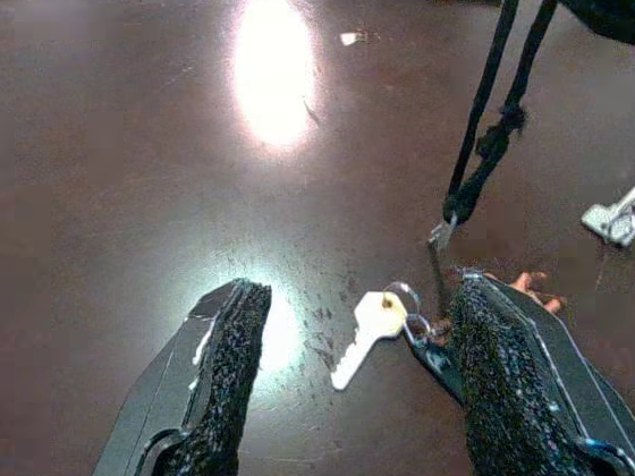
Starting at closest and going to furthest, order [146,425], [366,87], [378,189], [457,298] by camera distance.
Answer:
[146,425], [457,298], [378,189], [366,87]

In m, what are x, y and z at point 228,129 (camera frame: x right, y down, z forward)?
(-0.053, -0.065, 0.276)

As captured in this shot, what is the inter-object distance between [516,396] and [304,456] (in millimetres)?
110

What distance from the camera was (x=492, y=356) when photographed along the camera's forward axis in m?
0.08

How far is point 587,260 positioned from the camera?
225mm

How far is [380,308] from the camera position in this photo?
202 mm

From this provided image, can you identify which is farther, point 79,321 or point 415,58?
point 415,58

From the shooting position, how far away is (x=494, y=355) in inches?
3.21

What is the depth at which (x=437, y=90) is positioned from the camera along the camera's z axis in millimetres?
313

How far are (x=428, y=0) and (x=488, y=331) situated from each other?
0.39 meters

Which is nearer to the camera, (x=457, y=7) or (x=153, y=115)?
(x=153, y=115)

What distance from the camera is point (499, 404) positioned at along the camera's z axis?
79mm

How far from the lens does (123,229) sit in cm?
22.4

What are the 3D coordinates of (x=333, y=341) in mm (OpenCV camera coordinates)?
(7, 43, 191)

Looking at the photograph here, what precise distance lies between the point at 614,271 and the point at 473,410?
0.17 m

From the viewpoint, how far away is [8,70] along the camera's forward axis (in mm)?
305

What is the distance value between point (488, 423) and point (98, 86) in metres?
0.31

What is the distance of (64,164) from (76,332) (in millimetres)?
108

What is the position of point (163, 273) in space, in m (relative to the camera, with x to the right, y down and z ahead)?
(-0.070, 0.016, 0.209)

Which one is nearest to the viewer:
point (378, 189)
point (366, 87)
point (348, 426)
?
point (348, 426)

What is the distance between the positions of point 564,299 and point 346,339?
0.334 feet

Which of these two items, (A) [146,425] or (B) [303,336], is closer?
(A) [146,425]

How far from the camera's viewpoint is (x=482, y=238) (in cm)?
22.9
